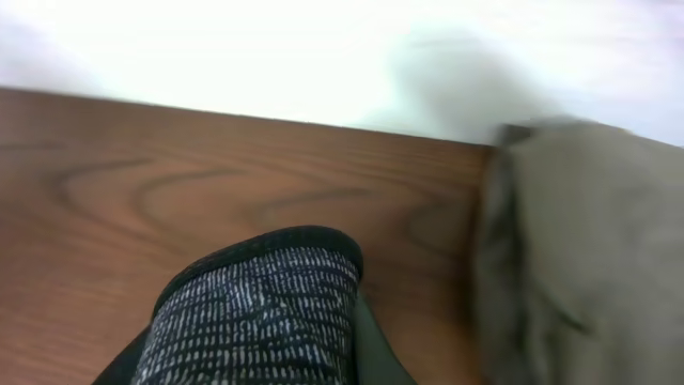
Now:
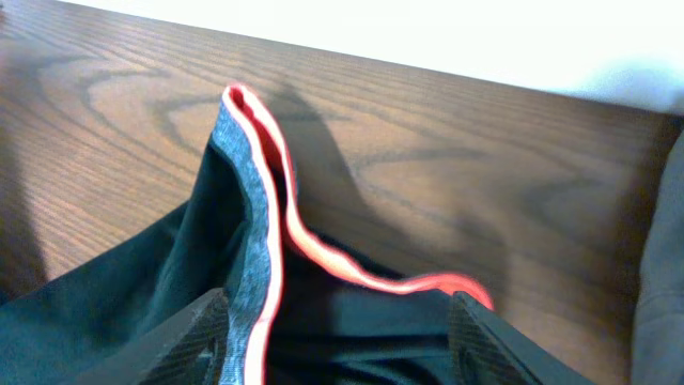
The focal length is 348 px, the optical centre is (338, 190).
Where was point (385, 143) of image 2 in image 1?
[278, 192]
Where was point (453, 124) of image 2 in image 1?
[334, 170]
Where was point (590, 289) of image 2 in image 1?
[452, 289]
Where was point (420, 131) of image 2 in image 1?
[307, 178]
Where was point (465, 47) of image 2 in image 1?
[334, 108]
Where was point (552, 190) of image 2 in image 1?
[415, 214]
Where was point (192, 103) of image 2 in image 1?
[91, 172]
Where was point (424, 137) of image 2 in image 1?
[311, 183]
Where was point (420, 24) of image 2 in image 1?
[295, 92]
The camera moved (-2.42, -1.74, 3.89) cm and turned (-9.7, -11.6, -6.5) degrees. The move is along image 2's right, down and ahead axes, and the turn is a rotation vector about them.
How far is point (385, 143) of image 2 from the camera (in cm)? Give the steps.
Same point in image 1: (278, 192)
Lens distortion: small
Without the rotation = (278, 192) rotated by (9.7, 11.6, 6.5) degrees = (352, 130)
Parallax in x = 352 - 385 = -33 px
Pixels from centre = 352 - 338 = 14 px
Depth = (focal length * move right - pixels from centre * move ahead) / parallax = (348 * (-2.42) - 14 * 3.89) / (-33) = (-842.16 - 54.46) / (-33) = -896.62 / (-33) = 27.2 cm
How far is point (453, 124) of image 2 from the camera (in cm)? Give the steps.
Same point in image 1: (334, 170)
Lens distortion: small
Without the rotation = (334, 170) rotated by (9.7, 11.6, 6.5) degrees = (412, 112)
Parallax in x = 412 - 453 = -41 px
Pixels from centre = 412 - 338 = 74 px
Depth = (focal length * move right - pixels from centre * move ahead) / parallax = (348 * (-2.42) - 74 * 3.89) / (-41) = (-842.16 - 287.86) / (-41) = -1130.02 / (-41) = 27.6 cm
